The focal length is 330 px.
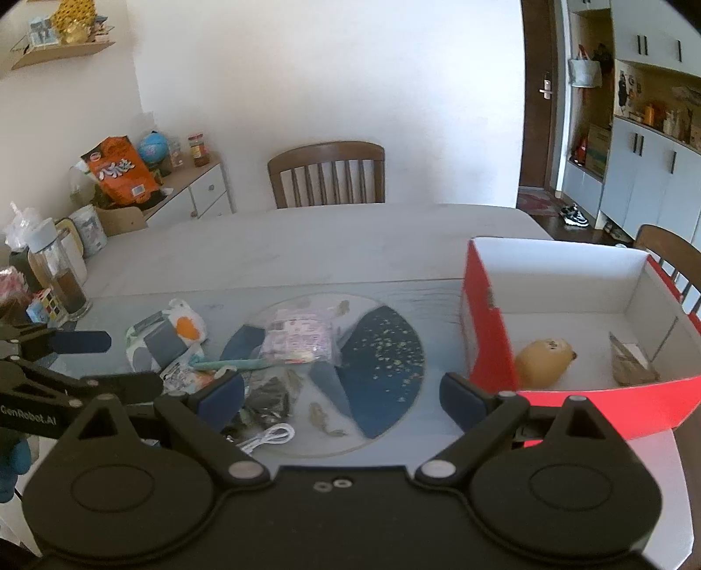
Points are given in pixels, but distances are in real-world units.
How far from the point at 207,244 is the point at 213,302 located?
0.219 meters

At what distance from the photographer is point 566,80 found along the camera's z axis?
72.64 inches

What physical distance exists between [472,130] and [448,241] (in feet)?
2.886

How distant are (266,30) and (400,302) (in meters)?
1.191

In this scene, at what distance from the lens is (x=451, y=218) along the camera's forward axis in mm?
624

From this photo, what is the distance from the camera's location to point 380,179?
1223 mm

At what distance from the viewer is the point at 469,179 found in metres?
1.255

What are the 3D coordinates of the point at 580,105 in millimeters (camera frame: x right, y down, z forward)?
(2105, -1719, 1935)

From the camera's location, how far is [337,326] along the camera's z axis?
412mm

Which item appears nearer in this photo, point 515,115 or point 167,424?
point 167,424

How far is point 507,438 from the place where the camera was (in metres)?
0.069

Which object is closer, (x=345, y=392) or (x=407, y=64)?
(x=345, y=392)

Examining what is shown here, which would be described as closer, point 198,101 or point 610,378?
point 610,378

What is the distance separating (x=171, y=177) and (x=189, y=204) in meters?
0.263

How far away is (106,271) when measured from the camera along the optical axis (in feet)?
2.043

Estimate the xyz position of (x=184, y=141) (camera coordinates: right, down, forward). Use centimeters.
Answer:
(-70.6, -69.9, 120.0)

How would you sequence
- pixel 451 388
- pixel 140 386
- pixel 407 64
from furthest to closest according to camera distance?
pixel 407 64, pixel 140 386, pixel 451 388

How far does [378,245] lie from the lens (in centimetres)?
55.9

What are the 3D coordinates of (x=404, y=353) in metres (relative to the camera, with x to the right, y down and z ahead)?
(0.069, 0.062, 0.366)

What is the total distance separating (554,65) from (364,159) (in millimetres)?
2497

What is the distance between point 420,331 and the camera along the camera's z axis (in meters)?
0.391

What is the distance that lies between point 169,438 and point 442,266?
18.76 inches

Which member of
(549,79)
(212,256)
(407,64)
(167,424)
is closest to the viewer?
(167,424)
